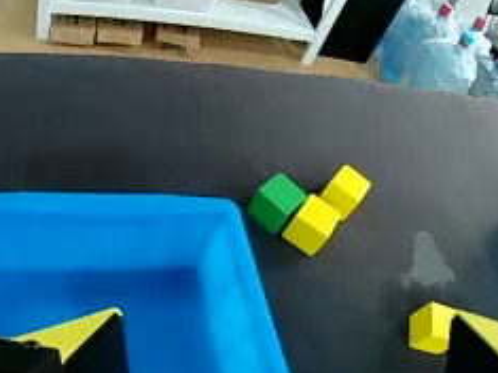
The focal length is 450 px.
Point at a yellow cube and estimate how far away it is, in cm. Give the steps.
Location: (314, 221)
Opposite edges: (297, 245), (328, 204)
Span in the image = sqrt((328 - 297)^2 + (245 - 204)^2) = 51 px
Real span: about 3.9 cm
Distance = focal length * real span / span in the image = 450 * 3.9 / 51 = 34.4 cm
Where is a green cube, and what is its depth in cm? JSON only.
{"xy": [276, 200], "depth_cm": 33.6}
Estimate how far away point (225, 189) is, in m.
0.36
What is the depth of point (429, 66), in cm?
181.0
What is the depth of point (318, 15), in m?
1.85
